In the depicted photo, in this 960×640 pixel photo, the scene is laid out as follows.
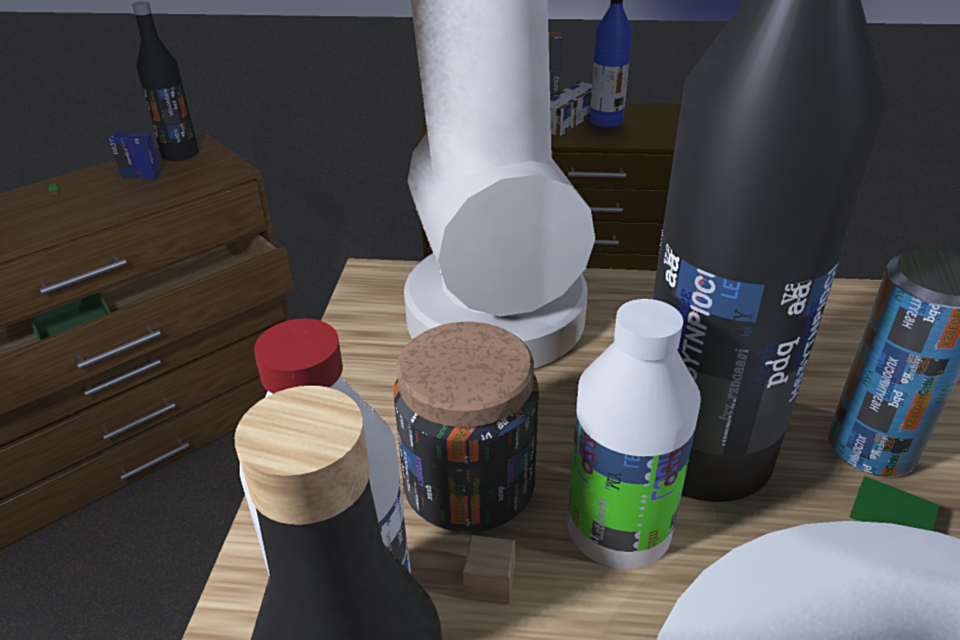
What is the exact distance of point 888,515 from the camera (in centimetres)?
43.1

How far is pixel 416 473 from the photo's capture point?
0.42 meters

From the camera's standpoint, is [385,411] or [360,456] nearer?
[360,456]

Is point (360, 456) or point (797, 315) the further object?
point (797, 315)

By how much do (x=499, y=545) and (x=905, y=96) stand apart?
12.242 ft

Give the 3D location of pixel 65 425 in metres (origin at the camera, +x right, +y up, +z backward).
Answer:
(-0.809, -0.206, -1.503)

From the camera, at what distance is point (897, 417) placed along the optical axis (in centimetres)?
43.7

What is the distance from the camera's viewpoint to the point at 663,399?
35.7 centimetres

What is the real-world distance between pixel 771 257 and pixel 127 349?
1335mm

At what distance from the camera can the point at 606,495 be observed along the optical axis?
1.279ft

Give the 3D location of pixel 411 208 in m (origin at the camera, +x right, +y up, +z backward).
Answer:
(-0.237, 0.385, -2.661)

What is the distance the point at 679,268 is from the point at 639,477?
0.346ft

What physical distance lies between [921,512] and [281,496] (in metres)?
0.40

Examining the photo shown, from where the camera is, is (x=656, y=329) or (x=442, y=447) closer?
(x=656, y=329)

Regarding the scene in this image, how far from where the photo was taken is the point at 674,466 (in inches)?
14.89

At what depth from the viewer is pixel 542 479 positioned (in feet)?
1.55

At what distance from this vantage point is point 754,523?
1.453 ft
